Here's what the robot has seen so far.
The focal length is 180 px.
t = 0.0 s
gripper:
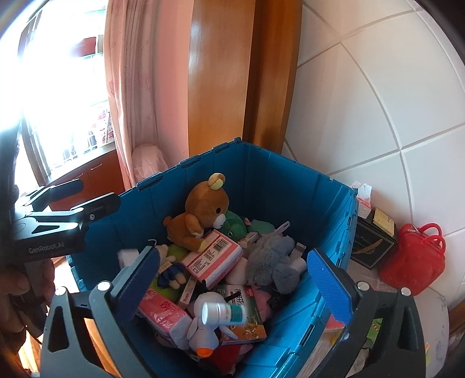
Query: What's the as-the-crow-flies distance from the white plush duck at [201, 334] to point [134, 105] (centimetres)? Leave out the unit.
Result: 129.8
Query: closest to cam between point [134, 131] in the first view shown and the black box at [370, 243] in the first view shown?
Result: black box at [370, 243] in the first view shown
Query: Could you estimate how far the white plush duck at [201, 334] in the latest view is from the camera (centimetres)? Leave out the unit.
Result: 22.5
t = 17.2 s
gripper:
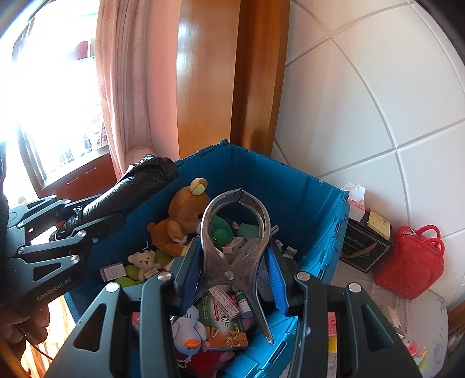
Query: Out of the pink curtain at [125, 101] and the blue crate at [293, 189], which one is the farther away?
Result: pink curtain
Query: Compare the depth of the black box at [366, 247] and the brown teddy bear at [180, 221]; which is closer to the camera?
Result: brown teddy bear
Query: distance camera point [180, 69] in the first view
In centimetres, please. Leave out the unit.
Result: 83.2
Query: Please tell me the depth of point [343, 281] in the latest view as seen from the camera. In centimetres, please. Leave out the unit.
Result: 49.3
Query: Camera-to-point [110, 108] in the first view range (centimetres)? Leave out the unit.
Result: 80.5
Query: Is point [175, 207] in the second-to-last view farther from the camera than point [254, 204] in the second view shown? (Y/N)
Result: Y
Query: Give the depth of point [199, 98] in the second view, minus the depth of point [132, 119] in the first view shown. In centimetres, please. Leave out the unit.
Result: -42.8
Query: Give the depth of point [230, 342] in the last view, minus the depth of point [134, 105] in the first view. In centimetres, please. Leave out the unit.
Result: -73.6
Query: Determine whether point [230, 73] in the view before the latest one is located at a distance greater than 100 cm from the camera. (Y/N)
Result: N
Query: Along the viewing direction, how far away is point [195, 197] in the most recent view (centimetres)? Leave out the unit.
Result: 39.2
